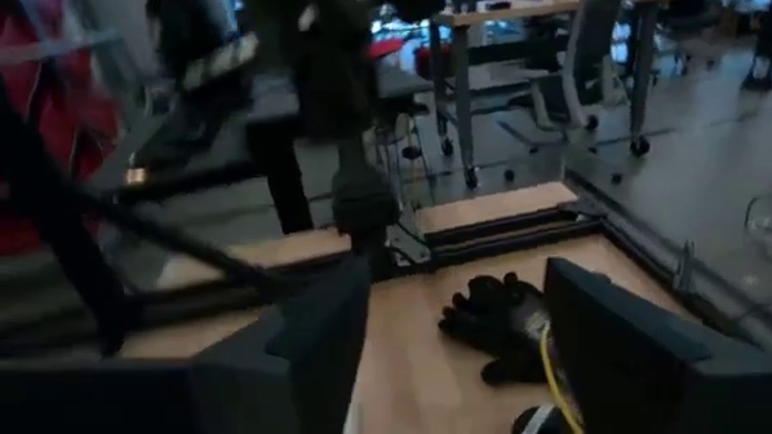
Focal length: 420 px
When a scanner sweeps this picture from top to bottom, does it reach the black glove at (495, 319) later than the white strip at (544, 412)?
no

Suppose the picture is drawn on a screen starting at its top row. Which shows up first, the black glove or the white strip?
the black glove

If the gripper's lateral error is its position minus the black glove's, with rightward positive in the camera view, is that error negative or positive?
negative

